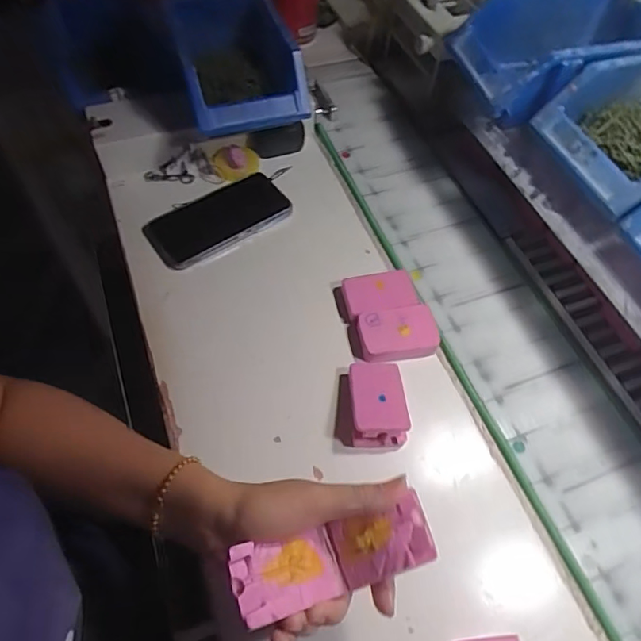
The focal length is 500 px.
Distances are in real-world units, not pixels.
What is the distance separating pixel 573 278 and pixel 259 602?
0.434 metres

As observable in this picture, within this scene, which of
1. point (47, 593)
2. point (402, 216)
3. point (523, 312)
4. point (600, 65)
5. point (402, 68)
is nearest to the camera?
point (47, 593)

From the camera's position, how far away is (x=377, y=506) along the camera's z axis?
0.310 m

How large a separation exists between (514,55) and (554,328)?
0.976 feet

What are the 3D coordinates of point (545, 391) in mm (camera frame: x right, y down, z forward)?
(202, 64, 454)

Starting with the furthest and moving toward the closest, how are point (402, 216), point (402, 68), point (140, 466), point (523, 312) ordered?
1. point (402, 68)
2. point (402, 216)
3. point (523, 312)
4. point (140, 466)

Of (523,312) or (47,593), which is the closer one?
(47,593)

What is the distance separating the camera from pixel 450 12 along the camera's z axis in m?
0.627

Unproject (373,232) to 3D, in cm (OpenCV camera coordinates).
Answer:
(5.7, -9.6, 54.8)

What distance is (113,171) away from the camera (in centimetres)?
56.7

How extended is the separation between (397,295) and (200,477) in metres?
0.250

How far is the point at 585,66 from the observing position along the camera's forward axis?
0.421m

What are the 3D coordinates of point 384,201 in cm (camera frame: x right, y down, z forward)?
(7.1, -13.3, 56.4)

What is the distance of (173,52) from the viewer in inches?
23.02

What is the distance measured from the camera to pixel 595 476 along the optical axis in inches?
16.43

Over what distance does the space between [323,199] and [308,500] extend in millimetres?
351

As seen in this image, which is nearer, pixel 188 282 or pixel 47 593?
pixel 47 593

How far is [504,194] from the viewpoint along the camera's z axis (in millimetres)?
585

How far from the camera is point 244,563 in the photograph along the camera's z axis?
30.4cm

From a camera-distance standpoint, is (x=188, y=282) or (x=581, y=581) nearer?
(x=581, y=581)

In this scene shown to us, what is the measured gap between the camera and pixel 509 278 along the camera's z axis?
0.519 meters

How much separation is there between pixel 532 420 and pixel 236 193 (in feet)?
1.249

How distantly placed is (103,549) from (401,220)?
0.436 meters
